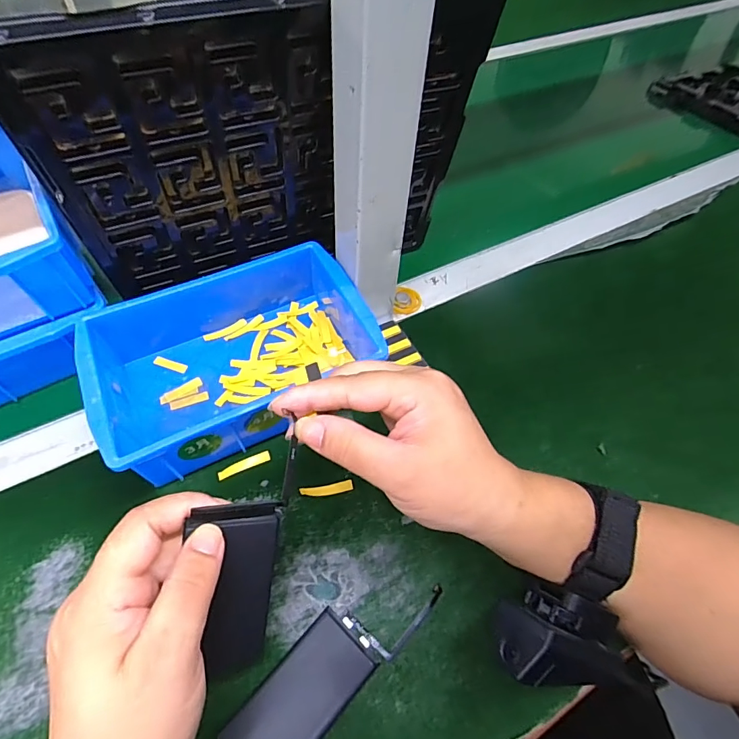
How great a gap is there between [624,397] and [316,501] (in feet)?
0.874

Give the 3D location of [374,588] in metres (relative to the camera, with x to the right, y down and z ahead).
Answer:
(0.003, 0.142, 0.284)

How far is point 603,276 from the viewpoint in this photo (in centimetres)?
45.2

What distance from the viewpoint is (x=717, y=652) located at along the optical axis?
0.733 feet

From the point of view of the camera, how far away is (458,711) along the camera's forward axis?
248 millimetres

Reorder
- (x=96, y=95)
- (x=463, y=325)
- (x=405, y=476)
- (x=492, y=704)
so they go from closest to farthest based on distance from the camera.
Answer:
1. (x=405, y=476)
2. (x=96, y=95)
3. (x=492, y=704)
4. (x=463, y=325)

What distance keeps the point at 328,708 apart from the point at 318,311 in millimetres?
288

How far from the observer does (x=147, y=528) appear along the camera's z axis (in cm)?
18.6

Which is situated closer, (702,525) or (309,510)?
(702,525)

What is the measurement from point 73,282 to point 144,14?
182 millimetres

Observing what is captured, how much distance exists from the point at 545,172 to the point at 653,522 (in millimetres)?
862

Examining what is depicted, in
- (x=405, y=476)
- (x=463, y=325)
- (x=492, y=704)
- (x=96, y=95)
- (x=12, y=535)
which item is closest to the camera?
(x=405, y=476)

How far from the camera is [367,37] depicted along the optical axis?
0.214 meters

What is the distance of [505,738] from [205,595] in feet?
0.621

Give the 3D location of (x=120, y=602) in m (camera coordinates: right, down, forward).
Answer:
(-0.097, 0.091, 0.170)

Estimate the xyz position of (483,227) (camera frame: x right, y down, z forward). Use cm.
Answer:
(27.5, -34.2, 105.2)

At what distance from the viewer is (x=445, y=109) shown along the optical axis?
13.24 inches

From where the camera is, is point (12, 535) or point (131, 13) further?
point (12, 535)

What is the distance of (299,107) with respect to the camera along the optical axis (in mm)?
286

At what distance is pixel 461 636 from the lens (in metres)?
0.270

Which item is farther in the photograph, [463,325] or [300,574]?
[463,325]

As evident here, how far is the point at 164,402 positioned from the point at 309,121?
0.236 m

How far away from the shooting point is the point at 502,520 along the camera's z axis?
20.3 centimetres
